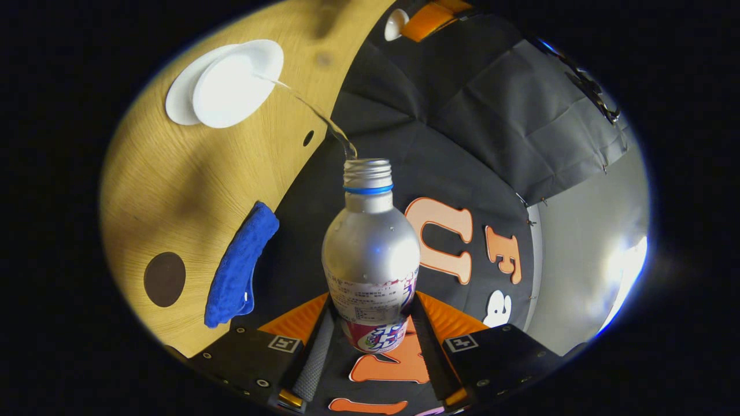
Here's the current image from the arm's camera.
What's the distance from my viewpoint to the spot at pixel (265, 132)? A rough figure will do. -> 26 cm
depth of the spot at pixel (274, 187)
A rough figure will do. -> 44 cm
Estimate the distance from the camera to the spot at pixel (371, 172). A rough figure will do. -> 9 cm
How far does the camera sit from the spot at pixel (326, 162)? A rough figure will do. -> 63 cm
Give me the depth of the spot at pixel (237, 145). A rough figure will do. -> 21 cm
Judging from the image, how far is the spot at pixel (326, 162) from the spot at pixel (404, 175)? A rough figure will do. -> 30 cm
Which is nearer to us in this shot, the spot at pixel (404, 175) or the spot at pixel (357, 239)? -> the spot at pixel (357, 239)
